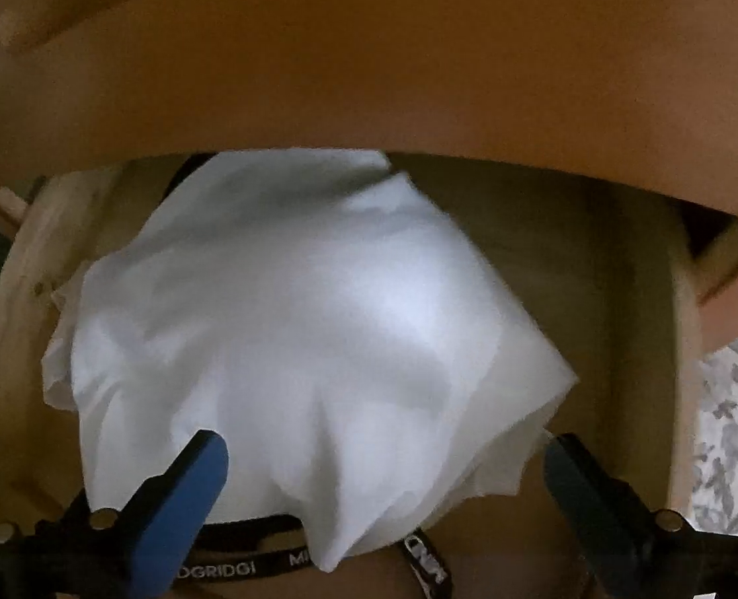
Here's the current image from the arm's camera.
Q1. Tell me how far into the scene the point at (504,158) sits, measured from the camera. I need it in m.
A1. 0.098

Q2. Is it the point at (651,415) or the point at (313,79) that's closer to the camera?
A2. point at (313,79)

Q3. What's nearer the camera in this picture, the point at (537,82) or the point at (377,349)?
A3. point at (537,82)

Q4. What's the z-distance of the point at (594,52) from the camera? I need it in m.
A4. 0.061

Q5. Let me know the depth of the point at (547,105). I need it in m.
A5. 0.079

